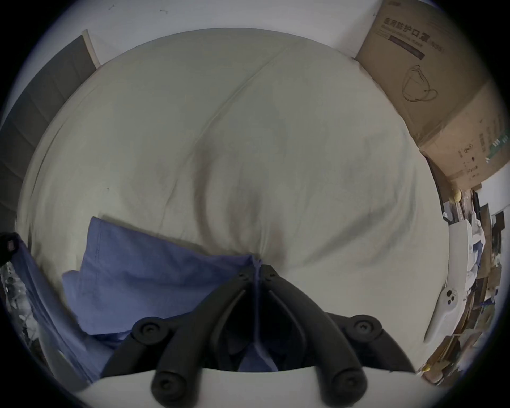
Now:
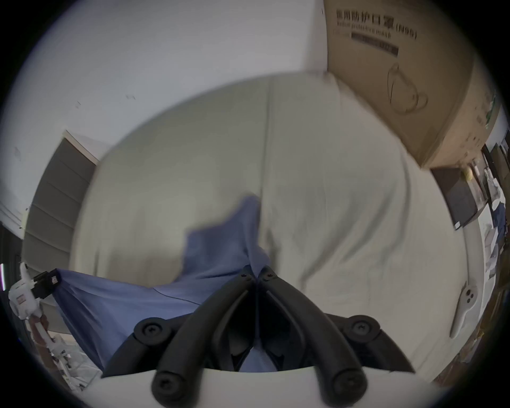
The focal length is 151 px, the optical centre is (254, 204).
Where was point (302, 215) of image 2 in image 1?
[297, 92]
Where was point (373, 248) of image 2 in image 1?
[371, 156]
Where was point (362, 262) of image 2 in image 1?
[359, 159]
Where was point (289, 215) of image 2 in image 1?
[283, 88]
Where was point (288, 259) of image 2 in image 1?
[269, 114]
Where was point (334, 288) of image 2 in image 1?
[323, 167]
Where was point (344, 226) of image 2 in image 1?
[341, 119]
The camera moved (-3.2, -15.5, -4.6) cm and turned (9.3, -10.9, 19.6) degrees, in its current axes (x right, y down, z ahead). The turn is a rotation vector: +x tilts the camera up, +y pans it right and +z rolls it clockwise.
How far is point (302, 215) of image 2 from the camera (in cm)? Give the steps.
Match in image 1: (297, 92)
Lens distortion: too large to triangulate
Depth by eye ≈ 22.2 cm
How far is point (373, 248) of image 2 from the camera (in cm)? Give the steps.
Match in image 1: (371, 156)
Lens distortion: too large to triangulate
Depth by eye ≈ 17.5 cm
